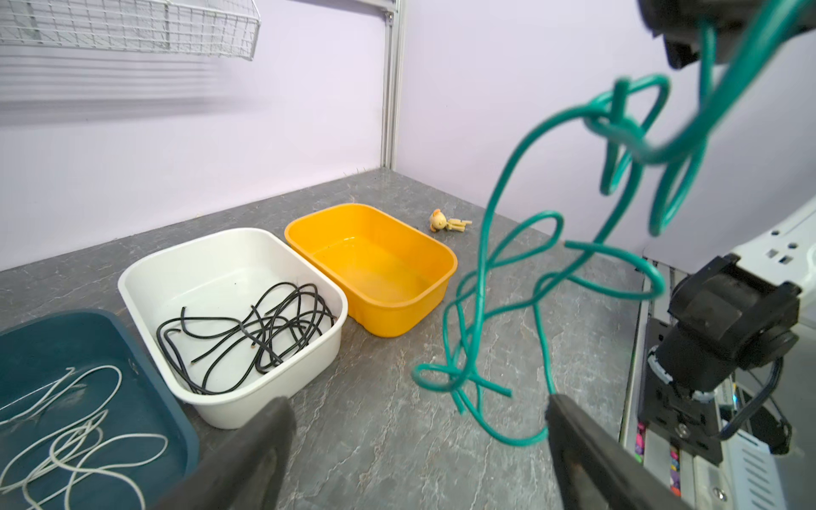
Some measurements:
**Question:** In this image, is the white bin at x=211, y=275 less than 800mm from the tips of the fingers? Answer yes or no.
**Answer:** Yes

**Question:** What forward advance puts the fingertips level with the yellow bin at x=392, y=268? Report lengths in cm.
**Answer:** Roughly 35.4cm.

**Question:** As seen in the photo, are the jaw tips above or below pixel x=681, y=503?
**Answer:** The jaw tips appear above pixel x=681, y=503 in the photo.

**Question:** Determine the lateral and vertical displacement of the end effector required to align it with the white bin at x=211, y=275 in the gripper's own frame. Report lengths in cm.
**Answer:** Shift 27.8cm left and 11.9cm down.

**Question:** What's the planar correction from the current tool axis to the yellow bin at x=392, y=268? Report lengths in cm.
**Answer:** Move the gripper 2.9cm left and 15.0cm down.

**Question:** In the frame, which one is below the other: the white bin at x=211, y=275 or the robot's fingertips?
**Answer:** In the frame, the robot's fingertips are below the white bin at x=211, y=275.

